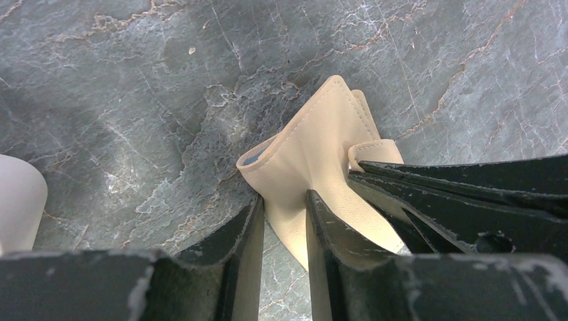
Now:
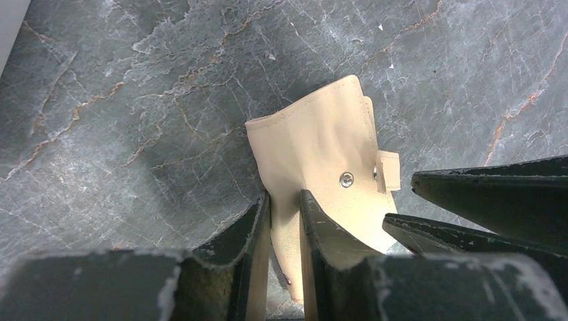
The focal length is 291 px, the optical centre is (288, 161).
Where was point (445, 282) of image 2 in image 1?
on the gripper
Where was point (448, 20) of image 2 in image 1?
[450, 114]
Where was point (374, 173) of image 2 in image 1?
hidden
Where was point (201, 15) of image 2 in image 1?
[196, 170]
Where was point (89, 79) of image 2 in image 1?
[100, 243]
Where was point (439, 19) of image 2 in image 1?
[440, 116]
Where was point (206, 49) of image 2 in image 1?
[202, 197]
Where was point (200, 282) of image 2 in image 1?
on the gripper
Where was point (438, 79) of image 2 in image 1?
hidden
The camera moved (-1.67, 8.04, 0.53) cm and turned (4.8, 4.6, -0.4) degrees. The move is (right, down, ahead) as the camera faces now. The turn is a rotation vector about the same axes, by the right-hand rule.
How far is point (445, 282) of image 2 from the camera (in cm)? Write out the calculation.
Match in image 1: it moves with the camera, so can't triangulate
Depth ~ 3.1 cm
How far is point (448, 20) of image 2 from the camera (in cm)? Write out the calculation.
Match in image 1: (450, 114)
Lens distortion: small
Corrected for the turn = (450, 114) rotated by (-4.8, -4.6, 0.4) degrees = (420, 141)
Parallax in y = 141 - 20 = 121 px
Pixels from centre = 141 - 161 = -20 px
Depth = (focal length * move down - pixels from centre * move ahead) / parallax = (291 * 8.04 - (-20) * 0.53) / 121 = (2339.64 - (-10.6)) / 121 = 2350.24 / 121 = 19.4 cm
